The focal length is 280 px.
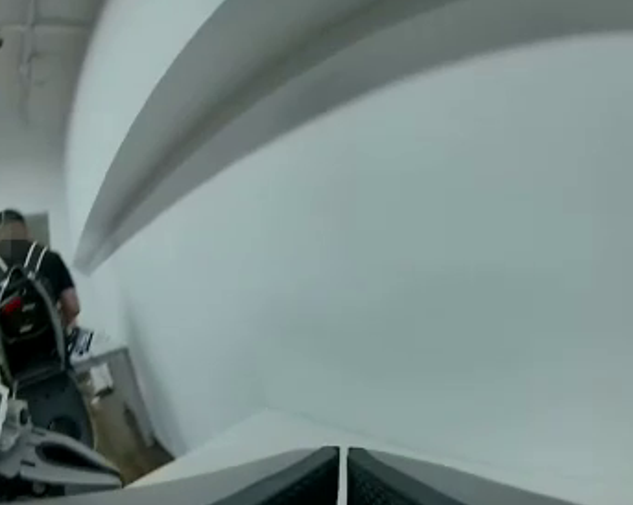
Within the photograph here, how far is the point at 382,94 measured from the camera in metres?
0.38

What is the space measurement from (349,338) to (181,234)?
64.3 cm

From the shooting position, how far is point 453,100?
319 mm

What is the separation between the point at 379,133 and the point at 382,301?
24.5cm

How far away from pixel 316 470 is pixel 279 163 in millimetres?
519

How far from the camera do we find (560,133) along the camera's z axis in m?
0.24

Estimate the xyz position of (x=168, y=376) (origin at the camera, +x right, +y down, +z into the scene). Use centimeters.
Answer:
(-68.1, 53.0, 111.6)

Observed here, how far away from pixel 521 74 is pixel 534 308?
279 mm

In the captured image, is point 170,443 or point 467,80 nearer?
point 467,80

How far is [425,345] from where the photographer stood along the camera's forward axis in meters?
0.36

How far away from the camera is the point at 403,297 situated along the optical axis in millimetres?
381

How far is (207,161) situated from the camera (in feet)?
2.33

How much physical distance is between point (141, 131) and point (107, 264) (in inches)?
58.04

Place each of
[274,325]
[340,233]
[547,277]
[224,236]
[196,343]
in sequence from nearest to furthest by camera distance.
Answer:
[547,277], [340,233], [274,325], [224,236], [196,343]

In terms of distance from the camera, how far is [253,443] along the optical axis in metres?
0.46

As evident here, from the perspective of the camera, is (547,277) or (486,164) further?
(486,164)

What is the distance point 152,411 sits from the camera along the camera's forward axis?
1.51 meters

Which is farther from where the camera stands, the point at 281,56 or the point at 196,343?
the point at 196,343

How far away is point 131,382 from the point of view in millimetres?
1636

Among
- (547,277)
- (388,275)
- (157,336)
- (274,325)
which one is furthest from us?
(157,336)

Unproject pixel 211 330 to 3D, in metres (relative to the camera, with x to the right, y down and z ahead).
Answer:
(-0.308, 0.217, 0.769)

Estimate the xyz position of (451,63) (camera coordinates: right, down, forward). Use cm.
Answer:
(16.3, -25.2, 31.4)

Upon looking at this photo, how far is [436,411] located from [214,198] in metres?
0.66
